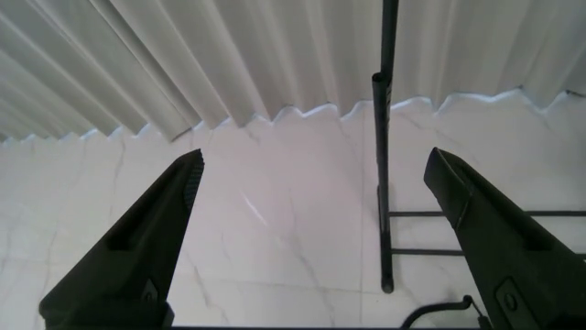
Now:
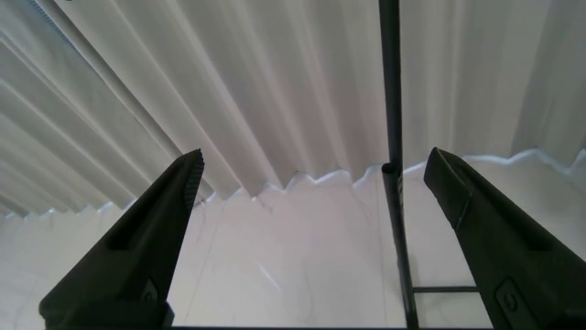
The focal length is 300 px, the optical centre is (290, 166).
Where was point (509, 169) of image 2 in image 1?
[493, 108]
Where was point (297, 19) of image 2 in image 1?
out of view
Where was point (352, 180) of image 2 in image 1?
[340, 114]
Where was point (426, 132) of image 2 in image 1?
[417, 67]
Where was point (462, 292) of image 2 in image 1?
[434, 217]
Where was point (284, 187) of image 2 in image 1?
[272, 119]
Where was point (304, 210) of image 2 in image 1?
[291, 142]
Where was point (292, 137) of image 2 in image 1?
[283, 66]
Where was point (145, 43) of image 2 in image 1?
out of view
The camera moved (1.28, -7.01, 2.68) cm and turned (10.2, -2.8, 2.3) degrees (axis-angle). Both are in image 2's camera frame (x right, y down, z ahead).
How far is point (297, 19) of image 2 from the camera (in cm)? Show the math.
Same point in image 1: out of view, so can't triangulate
Estimated depth ≈ 94.1 cm
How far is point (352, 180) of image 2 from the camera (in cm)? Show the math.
Same point in image 1: (340, 114)
Lens distortion: small
Corrected for the turn = (340, 114) rotated by (-10.2, 2.8, -2.3) degrees = (353, 165)
Disparity in y = 165 − 180 = -15 px
Pixels from centre = 165 − 166 = -1 px
Depth = (focal length × move down − pixels from centre × move ahead) / disparity = (300 × (-7.01) − (-1) × 2.68) / (-15) = (-2103 − (-2.68)) / (-15) = -2100.32 / (-15) = 140.0 cm
